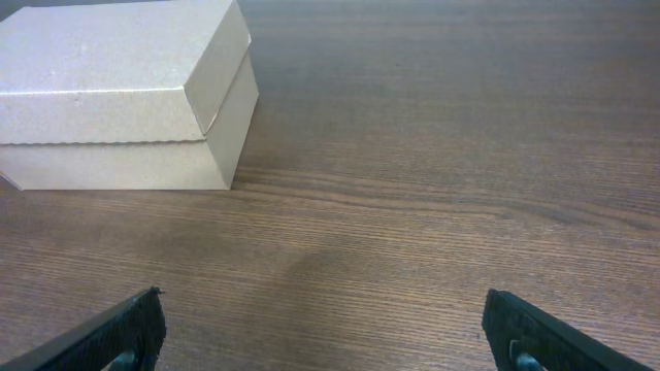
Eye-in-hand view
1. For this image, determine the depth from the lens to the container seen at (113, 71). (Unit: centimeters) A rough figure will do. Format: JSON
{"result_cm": 22}
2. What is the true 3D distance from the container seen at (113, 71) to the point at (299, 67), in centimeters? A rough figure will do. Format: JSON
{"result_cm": 22}
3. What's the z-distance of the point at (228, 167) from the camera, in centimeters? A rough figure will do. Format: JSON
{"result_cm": 28}
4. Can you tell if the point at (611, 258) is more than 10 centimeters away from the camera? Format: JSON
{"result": true}
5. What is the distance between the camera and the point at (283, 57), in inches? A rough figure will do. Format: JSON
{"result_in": 17}
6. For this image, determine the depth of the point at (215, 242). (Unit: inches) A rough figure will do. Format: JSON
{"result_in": 10}
